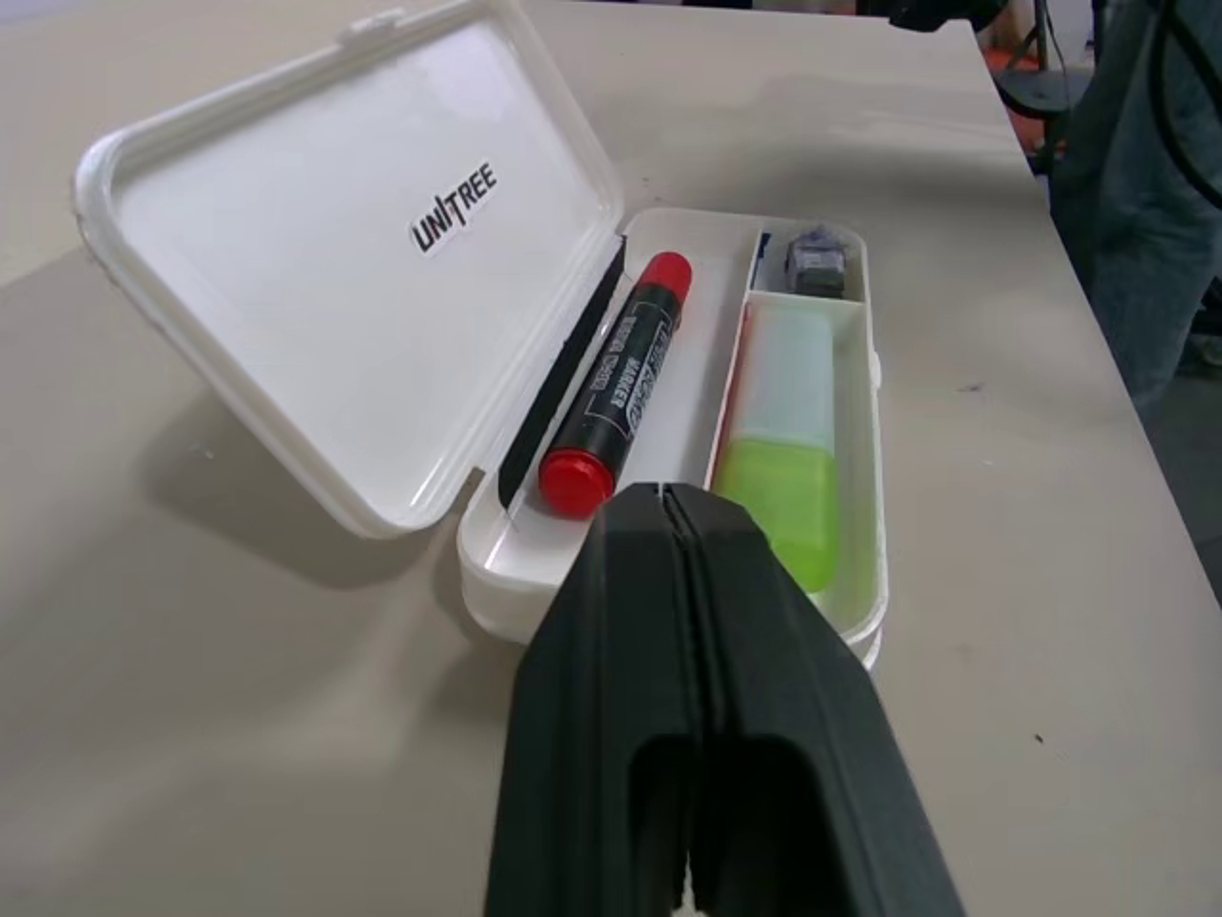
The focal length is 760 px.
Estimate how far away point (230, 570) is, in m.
0.18
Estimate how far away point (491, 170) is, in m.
0.24
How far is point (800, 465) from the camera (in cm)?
18.6
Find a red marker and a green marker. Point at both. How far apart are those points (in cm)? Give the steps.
Red marker: at (579, 469), depth ≈ 19.0 cm
Green marker: at (778, 453), depth ≈ 18.9 cm
Gap across the image ≈ 5.0 cm
Depth gap = 19.0 − 18.9 = 0.1 cm
Total distance = √(gap across the image² + depth gap²) = √(5.0² + 0.1²) = 5.0 cm
